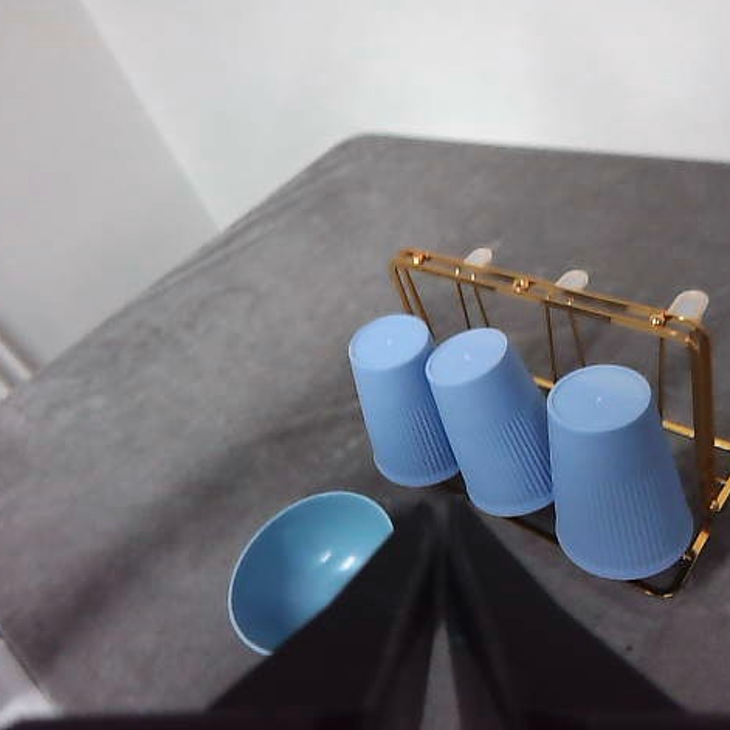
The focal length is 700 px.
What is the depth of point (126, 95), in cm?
143.5
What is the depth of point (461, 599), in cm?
9.9
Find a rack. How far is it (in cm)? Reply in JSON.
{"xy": [549, 289], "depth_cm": 41.8}
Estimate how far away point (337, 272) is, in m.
0.833
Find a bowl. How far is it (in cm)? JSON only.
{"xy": [309, 568], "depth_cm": 51.5}
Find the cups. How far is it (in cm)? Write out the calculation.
Pixel: (614, 468)
Edges: (577, 369), (640, 578)
Size in pixels = √((640 − 577)² + (578 − 369)²) = 218 px
Actual size ≈ 12.5 cm
Depth = focal length × actual size / size in pixels = 700 × 12.5 / 218 = 40.1 cm
